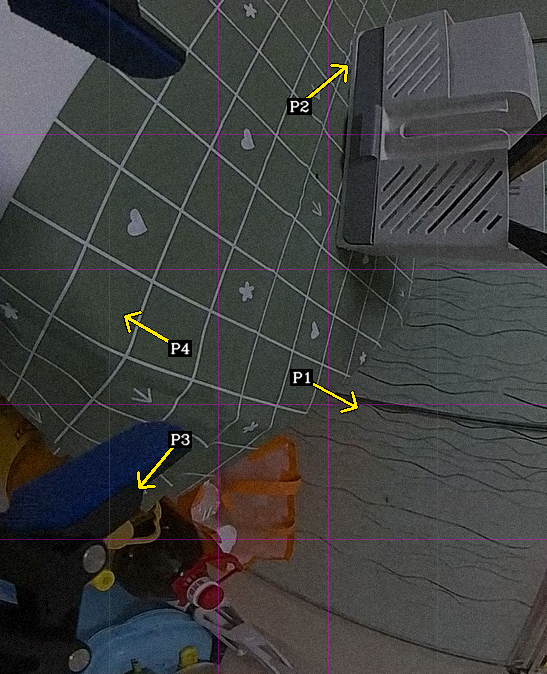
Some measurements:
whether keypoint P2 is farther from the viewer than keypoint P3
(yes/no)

yes

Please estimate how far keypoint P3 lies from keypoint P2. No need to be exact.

42 centimeters

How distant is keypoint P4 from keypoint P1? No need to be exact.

63 centimeters

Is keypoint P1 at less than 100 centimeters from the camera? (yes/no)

yes

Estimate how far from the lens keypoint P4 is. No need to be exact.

24 centimeters

